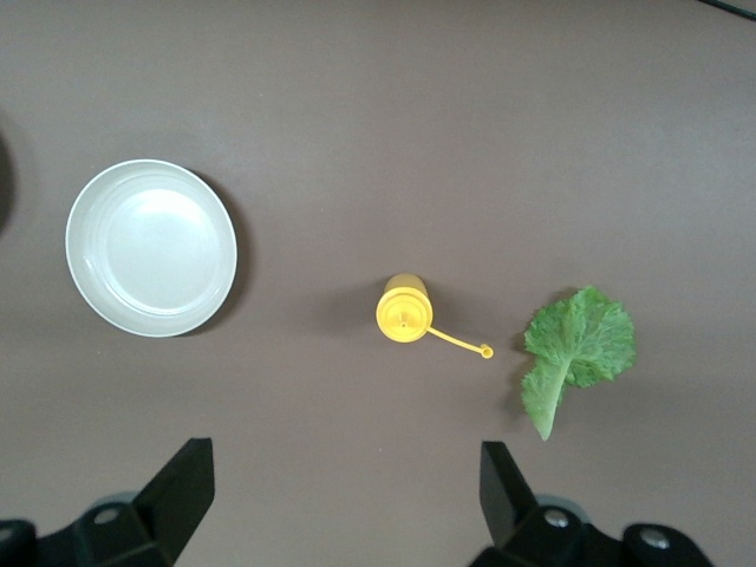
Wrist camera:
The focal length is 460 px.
Q: Quick check: is the end effector to the left of the yellow squeeze bottle?
A: Yes.
Q: Should the green lettuce leaf go left or right if it is to be horizontally centred in this photo?
A: Left.
Q: Picture the gripper moving 40 centimeters forward the way it points: would its fingertips end up past the yellow squeeze bottle?
A: Yes.
